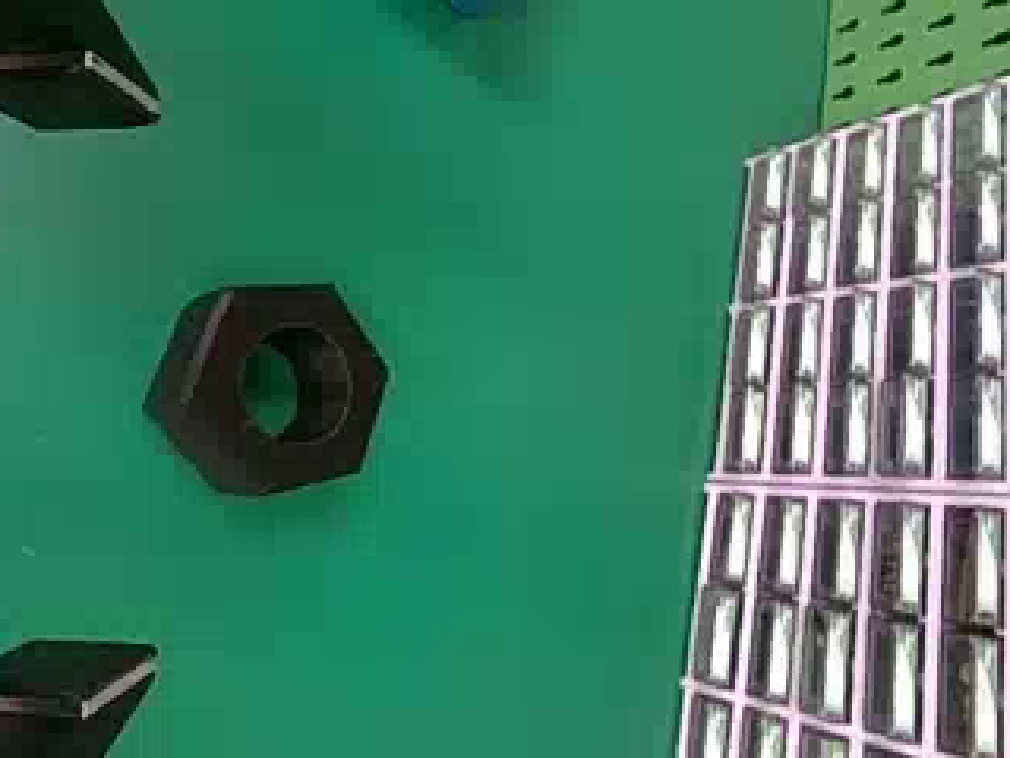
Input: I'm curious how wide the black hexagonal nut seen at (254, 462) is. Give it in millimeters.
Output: Around 98 millimeters across.
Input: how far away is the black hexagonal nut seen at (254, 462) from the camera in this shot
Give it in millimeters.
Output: Depth: 273 millimeters.
